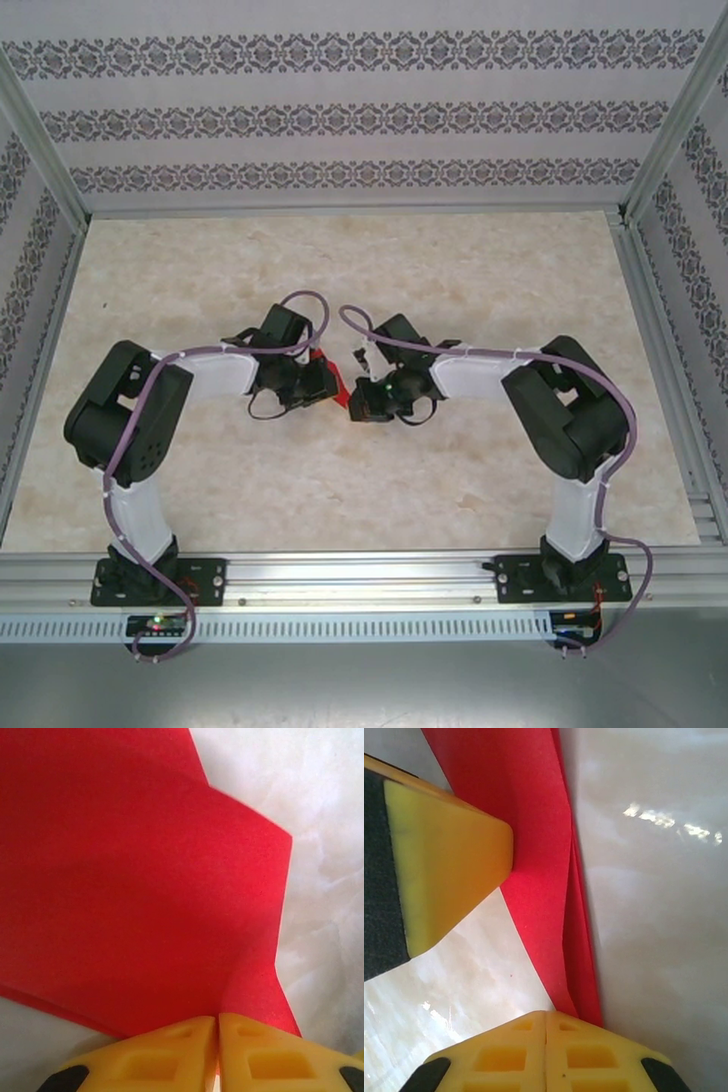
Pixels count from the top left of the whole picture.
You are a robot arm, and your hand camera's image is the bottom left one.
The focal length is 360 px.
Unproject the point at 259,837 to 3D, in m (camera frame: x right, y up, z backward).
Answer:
(0.018, 0.017, -0.081)

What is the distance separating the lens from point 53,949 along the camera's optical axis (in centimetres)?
6.4

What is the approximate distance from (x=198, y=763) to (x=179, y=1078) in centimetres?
5.8

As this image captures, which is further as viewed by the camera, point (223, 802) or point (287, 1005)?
point (287, 1005)

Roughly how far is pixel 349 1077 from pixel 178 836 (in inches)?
2.09

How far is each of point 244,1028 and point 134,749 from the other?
62 mm

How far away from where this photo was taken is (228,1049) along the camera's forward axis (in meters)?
0.07

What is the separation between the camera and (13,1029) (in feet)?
0.22

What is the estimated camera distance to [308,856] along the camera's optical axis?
0.09 meters

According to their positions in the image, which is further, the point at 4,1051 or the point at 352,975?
the point at 352,975

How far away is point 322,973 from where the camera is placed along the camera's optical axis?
0.370 feet

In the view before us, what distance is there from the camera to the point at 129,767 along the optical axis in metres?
0.06

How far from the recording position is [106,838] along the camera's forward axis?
2.49 inches

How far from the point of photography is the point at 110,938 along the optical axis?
0.07m

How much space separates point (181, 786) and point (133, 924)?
2.8 cm

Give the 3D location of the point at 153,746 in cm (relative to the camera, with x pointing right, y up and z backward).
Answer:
(-0.5, 2.9, -6.3)
